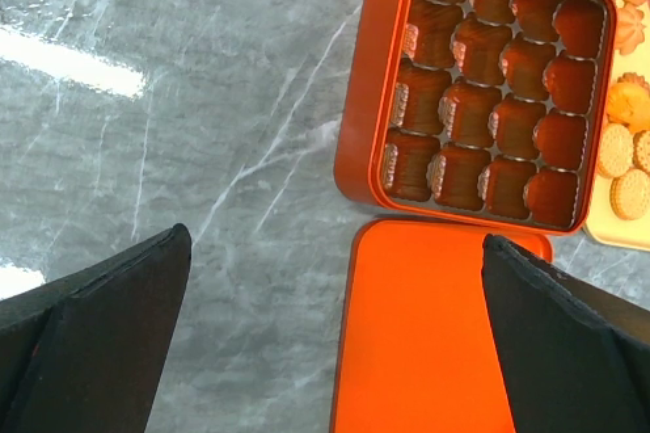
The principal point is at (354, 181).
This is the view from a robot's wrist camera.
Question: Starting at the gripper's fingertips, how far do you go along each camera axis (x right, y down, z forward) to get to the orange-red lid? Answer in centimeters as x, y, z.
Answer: [5.5, 14.9, 24.1]

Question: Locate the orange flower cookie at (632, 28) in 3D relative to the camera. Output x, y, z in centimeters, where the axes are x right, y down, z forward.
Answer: [25.0, -13.8, 45.7]

